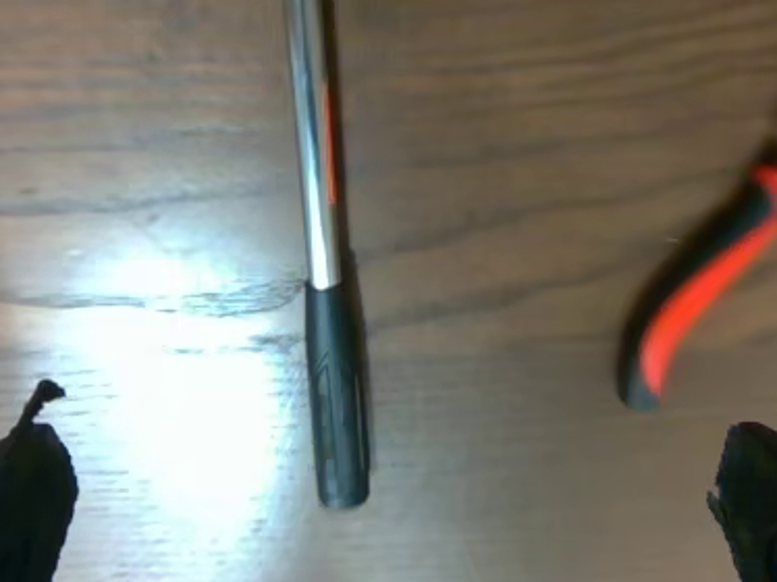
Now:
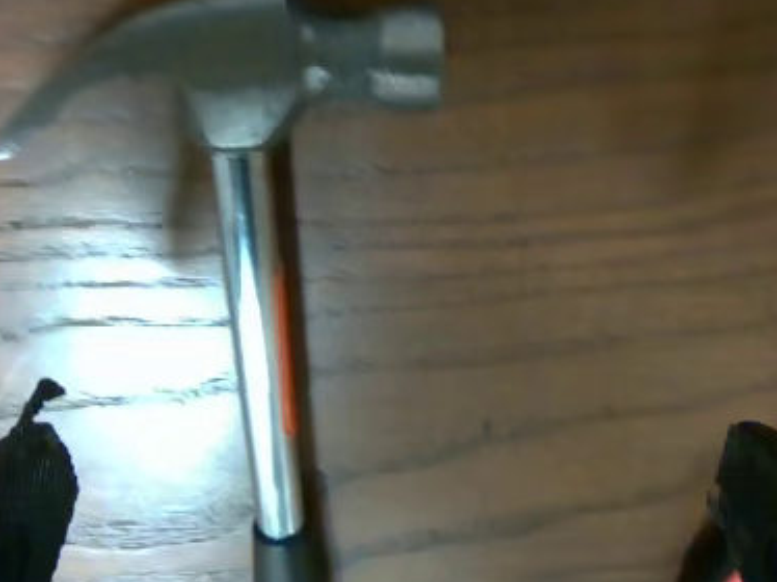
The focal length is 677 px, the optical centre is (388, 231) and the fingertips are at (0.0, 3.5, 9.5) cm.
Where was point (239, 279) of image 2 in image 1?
[299, 93]
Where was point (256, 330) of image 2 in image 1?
[310, 134]
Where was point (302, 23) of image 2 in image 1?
out of view
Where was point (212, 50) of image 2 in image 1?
out of view
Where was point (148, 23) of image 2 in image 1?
out of view
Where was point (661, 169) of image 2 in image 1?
[580, 14]
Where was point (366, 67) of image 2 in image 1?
out of view
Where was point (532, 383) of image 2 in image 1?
[500, 179]
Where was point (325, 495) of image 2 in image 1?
[355, 270]
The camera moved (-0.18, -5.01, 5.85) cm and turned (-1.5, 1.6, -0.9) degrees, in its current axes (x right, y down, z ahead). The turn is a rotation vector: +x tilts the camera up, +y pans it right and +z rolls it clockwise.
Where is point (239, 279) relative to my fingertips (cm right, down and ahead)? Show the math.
Same point in image 1: (299, 93)
Lens distortion: small
Corrected for the turn = (299, 93) rotated by (1.5, -1.6, 0.9) degrees = (281, 72)
Shift in y = 72 − 279 = -207 px
Pixels from centre = 72 − 231 = -159 px
Depth = (focal length × move down − pixels from centre × move ahead) ÷ shift = (677 × (-5.01) − (-159) × 5.85) ÷ (-207) = (-3391.77 − (-930.15)) ÷ (-207) = -2461.62 ÷ (-207) = 11.9 cm
Right of the camera = (x − centre x) × depth ÷ focal length = (239 − 388) × 11.9 ÷ 677 = -2.6 cm
Down from the camera = (y − centre y) × depth ÷ focal length = (279 − 231) × 11.9 ÷ 677 = 0.8 cm
From the fingertips = (right, down, depth) − fingertips = (-2.6, 0.8, 11.9) − (0.0, 3.5, 9.5) = (-2.6, -2.7, 2.4) cm
Between the fingers? no
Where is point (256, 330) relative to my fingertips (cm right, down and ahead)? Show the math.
Same point in image 1: (310, 134)
Lens distortion: small
Corrected for the turn = (310, 134) rotated by (1.5, -1.6, 0.9) degrees = (292, 114)
Shift in y = 114 − 330 = -216 px
Pixels from centre = 114 − 231 = -117 px
Depth = (focal length × move down − pixels from centre × move ahead) ÷ shift = (677 × (-5.01) − (-117) × 5.85) ÷ (-216) = (-3391.77 − (-684.45)) ÷ (-216) = -2707.32 ÷ (-216) = 12.5 cm
Right of the camera = (x − centre x) × depth ÷ focal length = (256 − 388) × 12.5 ÷ 677 = -2.4 cm
Down from the camera = (y − centre y) × depth ÷ focal length = (330 − 231) × 12.5 ÷ 677 = 1.8 cm
From the fingertips = (right, down, depth) − fingertips = (-2.4, 1.8, 12.5) − (0.0, 3.5, 9.5) = (-2.4, -1.7, 3.0) cm
Between the fingers? no
